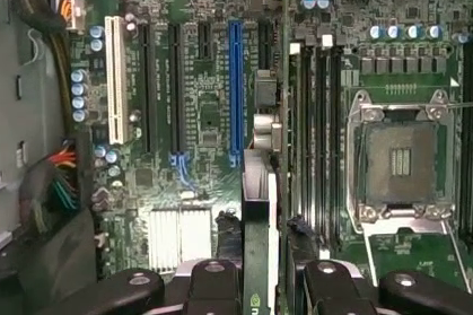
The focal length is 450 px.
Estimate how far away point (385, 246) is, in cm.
31.9
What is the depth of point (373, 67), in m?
0.31
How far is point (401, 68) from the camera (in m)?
0.31
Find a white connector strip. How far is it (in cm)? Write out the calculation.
Location: (113, 22)
Edge pixels: (114, 16), (118, 143)
Apparent size = √((118 − 114)² + (143 − 16)²) = 127 px
Actual size ≈ 8.5 cm
Distance = focal length × actual size ÷ apparent size = 450 × 8.5 ÷ 127 = 30.1 cm
